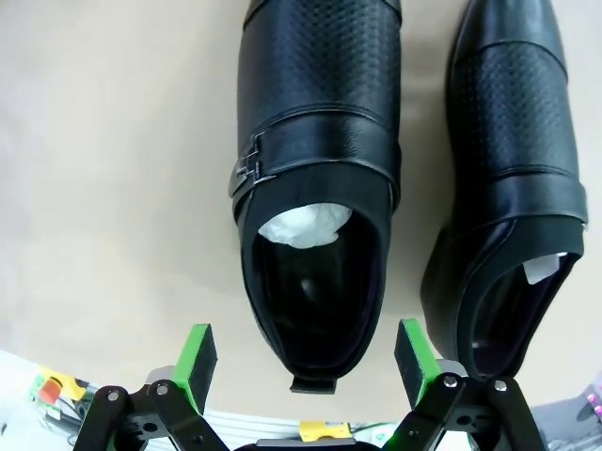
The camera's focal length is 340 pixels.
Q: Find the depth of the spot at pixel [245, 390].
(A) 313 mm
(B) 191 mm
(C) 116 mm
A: A
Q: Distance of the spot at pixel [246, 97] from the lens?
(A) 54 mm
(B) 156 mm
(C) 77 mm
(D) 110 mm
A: B
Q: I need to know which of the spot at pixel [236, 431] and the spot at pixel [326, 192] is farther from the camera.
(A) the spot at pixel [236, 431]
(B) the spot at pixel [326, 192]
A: A
